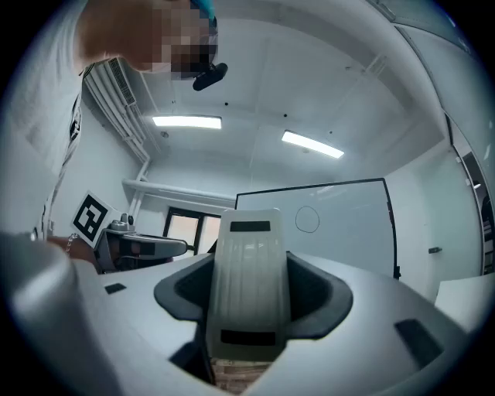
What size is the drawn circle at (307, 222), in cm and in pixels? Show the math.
Physical size ~ 16.7 cm
Edges: (307, 206), (307, 232)
Size in pixels = 232 - 206 = 26 px
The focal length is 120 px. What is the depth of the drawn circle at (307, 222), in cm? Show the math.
Depth = focal length * physical size / size in pixels = 120 * 16.7 / 26 = 77.1 cm
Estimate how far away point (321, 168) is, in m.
2.822
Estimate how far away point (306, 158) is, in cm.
255.5
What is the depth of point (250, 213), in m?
0.096
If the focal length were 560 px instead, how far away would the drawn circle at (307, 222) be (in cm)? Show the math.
Depth = focal length * physical size / size in pixels = 560 * 16.7 / 26 = 359.7 cm
